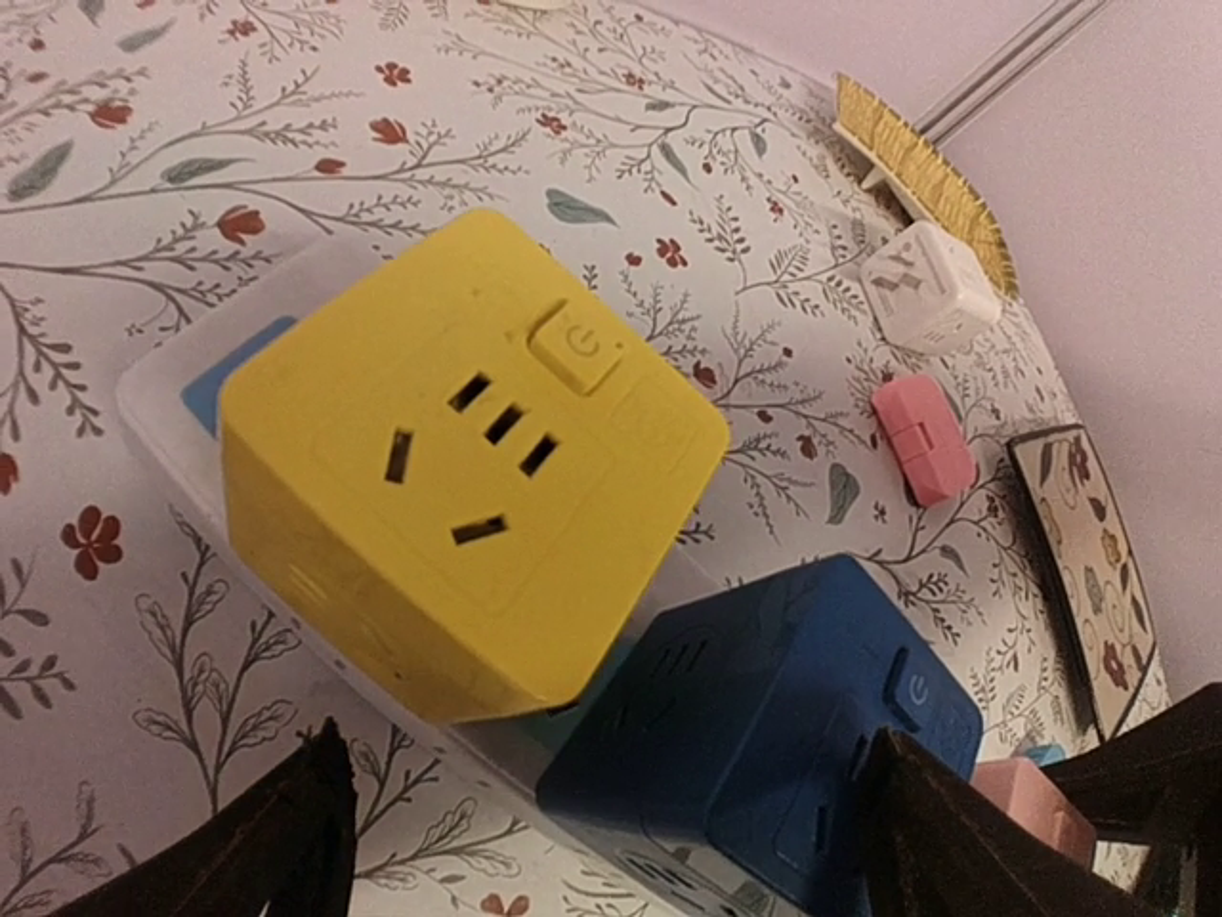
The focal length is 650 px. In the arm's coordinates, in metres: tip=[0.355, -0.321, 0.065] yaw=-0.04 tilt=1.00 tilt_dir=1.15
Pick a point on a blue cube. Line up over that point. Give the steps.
Blue cube: pixel (707, 774)
Spot straight below the gripper: (520, 770)
Error right in the picture ≈ 0.007 m
Error up in the picture ≈ 0.000 m
Picture right, in the arm's axes = (cos(yaw), sin(yaw)) = (cos(-0.04), sin(-0.04)) = (0.999, -0.040)
Picture up, in the arm's axes = (-sin(yaw), cos(yaw)) = (0.040, 0.999)
Move = error right * picture right + error up * picture up = 0.007 * (0.999, -0.040) + 0.000 * (0.040, 0.999) = (0.007, 0.000) m
New position = tip + move = (0.355, -0.321) + (0.007, 0.000) = (0.362, -0.321) m
Distance to move = sqrt(0.007^2 + 0.000^2) = 0.007 m
Lined up before the move (within 0.02 m)? 0.007 < 0.02, so yes
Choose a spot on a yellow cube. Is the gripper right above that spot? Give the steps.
Yellow cube: pixel (468, 467)
Spot straight below the gripper: (520, 770)
Error right in the picture ≈ -0.032 m
Error up in the picture ≈ 0.039 m
Picture right, in the arm's axes = (cos(yaw), sin(yaw)) = (cos(-0.04), sin(-0.04)) = (0.999, -0.040)
Picture up, in the arm's axes = (-sin(yaw), cos(yaw)) = (0.040, 0.999)
Move = error right * picture right + error up * picture up = -0.032 * (0.999, -0.040) + 0.039 * (0.040, 0.999) = (-0.030, 0.040) m
New position = tip + move = (0.355, -0.321) + (-0.030, 0.040) = (0.325, -0.281) m
Distance to move = sqrt((-0.030)^2 + 0.040^2) = 0.050 m
Lined up (within 0.02 m)? 0.050 >= 0.02, so no
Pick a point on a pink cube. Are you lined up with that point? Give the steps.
Pink cube: pixel (913, 409)
Spot straight below the gripper: (520, 770)
Error right in the picture ≈ 0.203 m
Error up in the picture ≈ 0.150 m
Picture right, in the arm's axes = (cos(yaw), sin(yaw)) = (cos(-0.04), sin(-0.04)) = (0.999, -0.040)
Picture up, in the arm's axes = (-sin(yaw), cos(yaw)) = (0.040, 0.999)
Move = error right * picture right + error up * picture up = 0.203 * (0.999, -0.040) + 0.150 * (0.040, 0.999) = (0.209, 0.142) m
New position = tip + move = (0.355, -0.321) + (0.209, 0.142) = (0.564, -0.179) m
Distance to move = sqrt(0.209^2 + 0.142^2) = 0.253 m
Lined up (within 0.02 m)? 0.253 >= 0.02, so no
